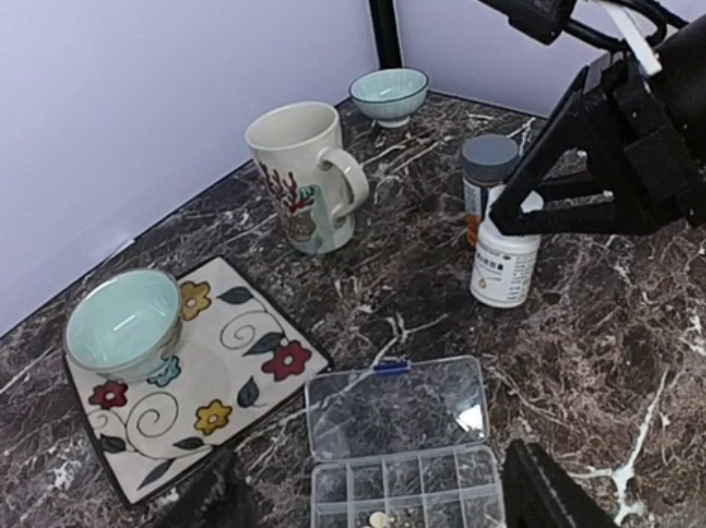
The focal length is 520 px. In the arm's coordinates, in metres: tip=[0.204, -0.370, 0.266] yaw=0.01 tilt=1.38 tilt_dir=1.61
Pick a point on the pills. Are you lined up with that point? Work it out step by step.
Pills: pixel (374, 522)
Spot straight below the gripper: below the image
Offset right in the image: about -0.038 m
Offset up in the image: about 0.077 m
Image right, in the arm's axes = (cos(yaw), sin(yaw)) = (cos(0.01), sin(0.01)) = (1.000, 0.010)
Image up, in the arm's axes = (-sin(yaw), cos(yaw)) = (-0.010, 1.000)
Move = offset right * image right + offset up * image up = -0.038 * (1.000, 0.010) + 0.077 * (-0.010, 1.000) = (-0.039, 0.077) m
Goal = tip + move = (0.204, -0.370) + (-0.039, 0.077) = (0.165, -0.293) m
Length of the move = sqrt((-0.039)^2 + 0.077^2) = 0.086 m
Lined up (within 0.02 m)? 0.086 >= 0.02, so no
